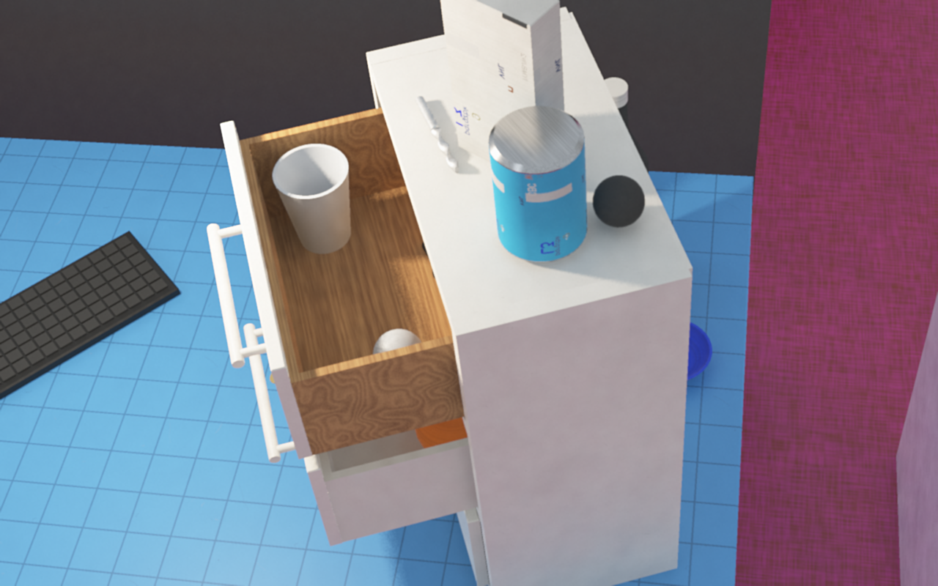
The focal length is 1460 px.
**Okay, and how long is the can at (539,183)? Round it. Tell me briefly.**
Lengthwise, the can at (539,183) comes in at around 13 centimeters.

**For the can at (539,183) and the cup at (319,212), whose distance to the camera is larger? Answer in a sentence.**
Measured from the camera, the farther of the can at (539,183) and the cup at (319,212) is the cup.

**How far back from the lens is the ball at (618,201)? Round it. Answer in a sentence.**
In camera coordinates, the ball at (618,201) has a depth of 117 centimeters.

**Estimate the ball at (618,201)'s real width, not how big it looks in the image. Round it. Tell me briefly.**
The ball at (618,201) is roughly 4 centimeters across.

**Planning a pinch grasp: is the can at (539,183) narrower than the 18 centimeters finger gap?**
Yep.

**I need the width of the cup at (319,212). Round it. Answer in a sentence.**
Side to side, the width of the cup at (319,212) is about 6 centimeters.

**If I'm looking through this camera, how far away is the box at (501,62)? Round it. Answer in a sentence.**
Relative to the camera, the box at (501,62) sits at a depth of 115 centimeters.

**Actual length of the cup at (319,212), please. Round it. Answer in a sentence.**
The actual length of the cup at (319,212) is close to 10 centimeters.

